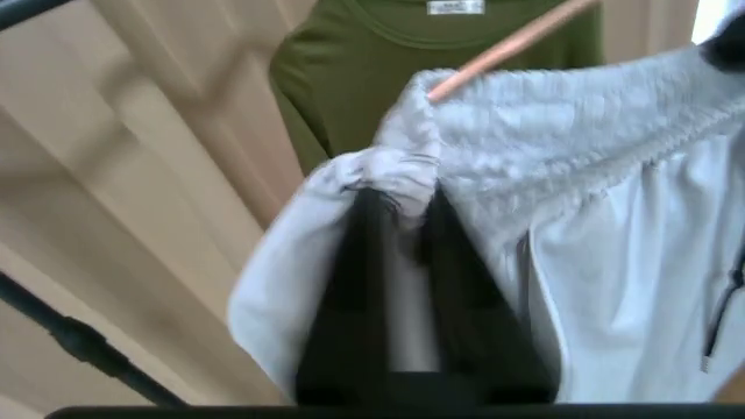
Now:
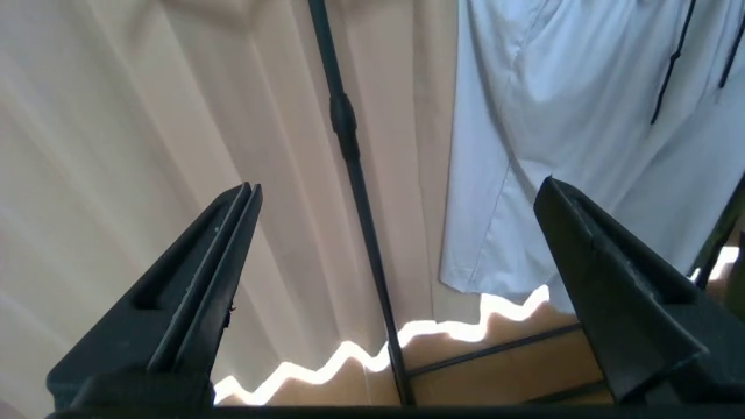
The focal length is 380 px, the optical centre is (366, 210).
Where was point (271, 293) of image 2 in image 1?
out of view
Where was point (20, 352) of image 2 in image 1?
out of view
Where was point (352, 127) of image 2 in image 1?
[101, 341]
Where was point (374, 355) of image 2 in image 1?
out of view
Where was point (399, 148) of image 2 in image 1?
[221, 277]
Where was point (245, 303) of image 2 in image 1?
out of view
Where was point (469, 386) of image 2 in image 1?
out of view
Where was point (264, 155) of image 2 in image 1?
[53, 353]
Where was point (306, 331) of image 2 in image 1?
out of view
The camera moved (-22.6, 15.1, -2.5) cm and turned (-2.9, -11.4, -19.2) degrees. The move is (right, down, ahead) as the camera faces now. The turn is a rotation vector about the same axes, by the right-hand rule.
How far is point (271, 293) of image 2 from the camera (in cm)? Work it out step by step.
In image 1: out of view, so can't triangulate
Depth ~ 96.0 cm
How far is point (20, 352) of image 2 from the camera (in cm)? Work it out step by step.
In image 1: out of view, so can't triangulate
Depth ~ 98.1 cm
